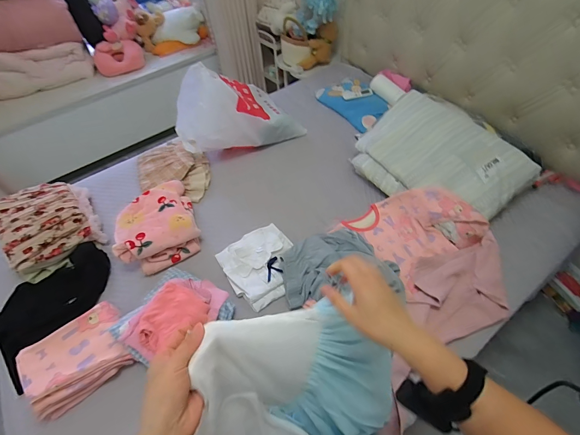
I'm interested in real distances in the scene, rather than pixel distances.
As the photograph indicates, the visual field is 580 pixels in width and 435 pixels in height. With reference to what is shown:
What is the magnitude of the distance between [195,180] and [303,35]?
1.126 m

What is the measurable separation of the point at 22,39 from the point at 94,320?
1.763 m

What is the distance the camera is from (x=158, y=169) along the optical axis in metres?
1.275

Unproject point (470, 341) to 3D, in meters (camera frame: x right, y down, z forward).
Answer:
(0.553, 0.380, 0.935)

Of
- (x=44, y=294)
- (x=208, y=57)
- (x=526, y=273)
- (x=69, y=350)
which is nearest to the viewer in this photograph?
(x=69, y=350)

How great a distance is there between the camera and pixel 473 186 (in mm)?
1052

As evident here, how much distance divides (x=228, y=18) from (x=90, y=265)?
64.90 inches

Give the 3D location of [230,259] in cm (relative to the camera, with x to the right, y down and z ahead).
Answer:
(-19.8, 14.2, 102.3)

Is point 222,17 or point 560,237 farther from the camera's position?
point 222,17

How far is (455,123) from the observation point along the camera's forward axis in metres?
1.085

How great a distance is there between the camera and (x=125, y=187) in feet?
4.196

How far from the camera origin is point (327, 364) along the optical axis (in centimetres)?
48.7

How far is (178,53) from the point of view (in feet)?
6.894

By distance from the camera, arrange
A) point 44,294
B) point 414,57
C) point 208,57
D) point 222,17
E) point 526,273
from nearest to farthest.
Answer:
point 44,294, point 526,273, point 414,57, point 222,17, point 208,57

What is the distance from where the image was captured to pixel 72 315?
3.166 ft

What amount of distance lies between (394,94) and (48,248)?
1531mm

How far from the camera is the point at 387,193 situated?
45.99 inches

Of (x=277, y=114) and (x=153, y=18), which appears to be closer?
(x=277, y=114)

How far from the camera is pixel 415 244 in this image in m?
1.071

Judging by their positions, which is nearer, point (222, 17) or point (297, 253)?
point (297, 253)

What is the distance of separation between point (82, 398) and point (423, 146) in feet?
4.251

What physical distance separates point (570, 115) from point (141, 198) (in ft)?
5.139

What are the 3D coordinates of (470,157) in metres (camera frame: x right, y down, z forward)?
(0.629, -0.210, 1.065)
